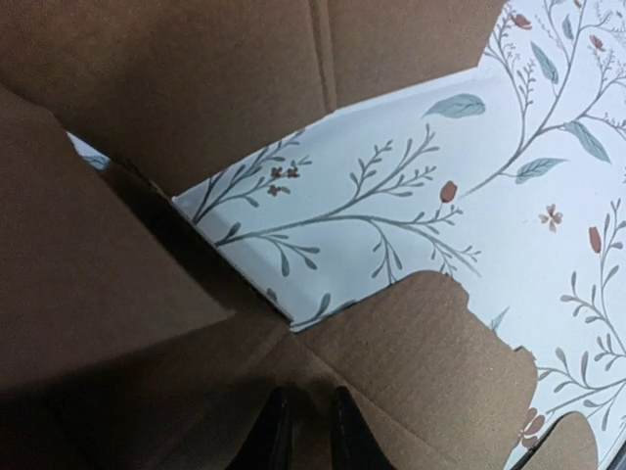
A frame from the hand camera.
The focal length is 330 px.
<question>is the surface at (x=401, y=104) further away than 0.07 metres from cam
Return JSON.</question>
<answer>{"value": true}</answer>
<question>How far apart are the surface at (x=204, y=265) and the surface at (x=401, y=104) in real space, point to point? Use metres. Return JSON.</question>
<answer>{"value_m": 0.090}</answer>
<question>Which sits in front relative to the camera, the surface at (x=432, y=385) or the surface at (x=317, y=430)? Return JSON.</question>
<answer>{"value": "surface at (x=317, y=430)"}</answer>
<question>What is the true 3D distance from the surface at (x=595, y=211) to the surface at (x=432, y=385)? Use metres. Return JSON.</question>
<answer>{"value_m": 0.097}</answer>
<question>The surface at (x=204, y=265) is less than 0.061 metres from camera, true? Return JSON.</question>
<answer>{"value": false}</answer>
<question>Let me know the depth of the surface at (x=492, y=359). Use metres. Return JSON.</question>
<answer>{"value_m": 0.096}</answer>
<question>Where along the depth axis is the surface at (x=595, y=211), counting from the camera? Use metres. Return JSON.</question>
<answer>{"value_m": 0.103}</answer>
